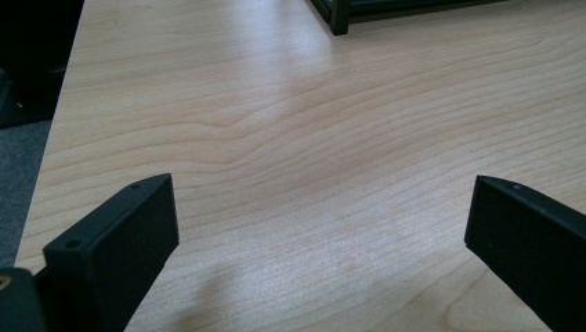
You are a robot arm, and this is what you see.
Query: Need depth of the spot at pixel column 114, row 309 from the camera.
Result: 63 millimetres.
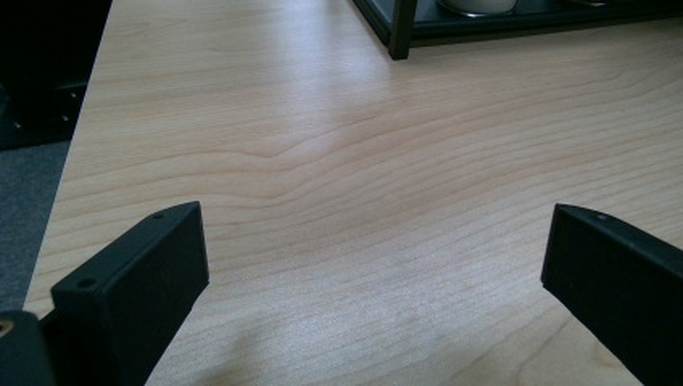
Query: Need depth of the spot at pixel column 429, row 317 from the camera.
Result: 116 millimetres.
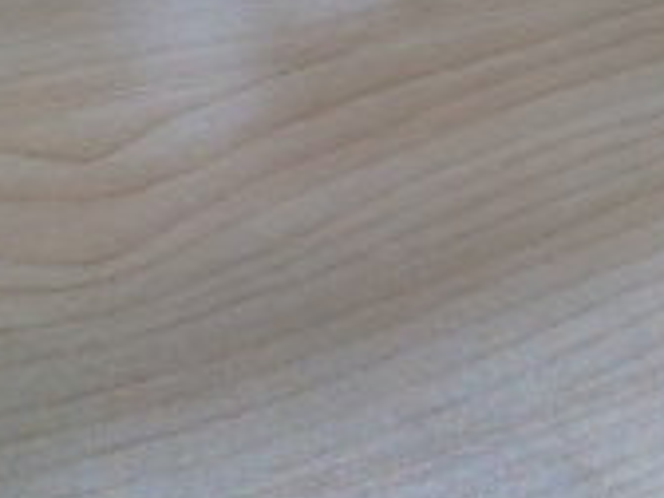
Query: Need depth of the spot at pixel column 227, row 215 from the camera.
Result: 150 millimetres.
